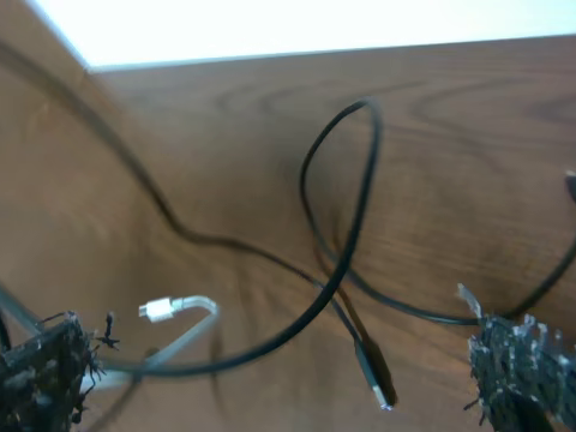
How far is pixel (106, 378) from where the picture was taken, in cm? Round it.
Maybe 35 centimetres.

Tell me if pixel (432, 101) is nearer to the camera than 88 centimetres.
Yes

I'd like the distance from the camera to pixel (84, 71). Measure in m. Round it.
0.88 metres or so.

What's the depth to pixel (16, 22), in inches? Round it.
30 inches from the camera.

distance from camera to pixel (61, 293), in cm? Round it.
I'd estimate 45 centimetres.

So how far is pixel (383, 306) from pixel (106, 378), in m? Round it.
approx 0.26 metres

